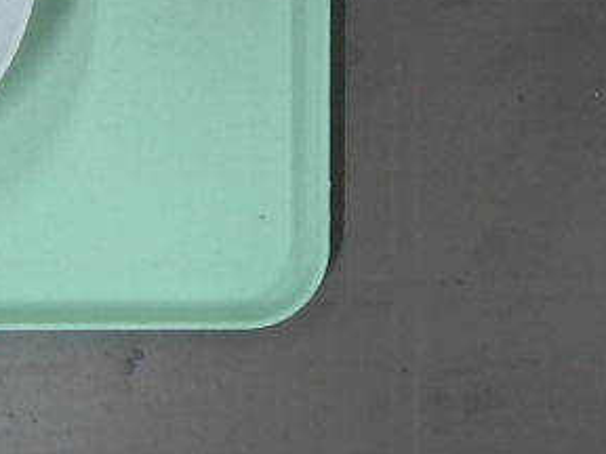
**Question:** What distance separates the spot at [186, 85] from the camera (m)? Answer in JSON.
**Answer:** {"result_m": 0.396}

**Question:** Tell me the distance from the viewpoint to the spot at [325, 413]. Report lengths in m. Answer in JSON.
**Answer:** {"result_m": 0.428}

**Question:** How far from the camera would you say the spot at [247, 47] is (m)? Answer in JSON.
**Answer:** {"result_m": 0.394}

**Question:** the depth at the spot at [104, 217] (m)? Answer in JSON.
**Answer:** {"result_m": 0.406}

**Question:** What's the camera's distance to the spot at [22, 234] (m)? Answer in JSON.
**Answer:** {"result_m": 0.405}

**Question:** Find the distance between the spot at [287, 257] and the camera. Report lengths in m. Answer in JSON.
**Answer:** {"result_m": 0.412}

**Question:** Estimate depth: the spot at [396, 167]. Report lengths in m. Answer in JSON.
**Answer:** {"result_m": 0.408}

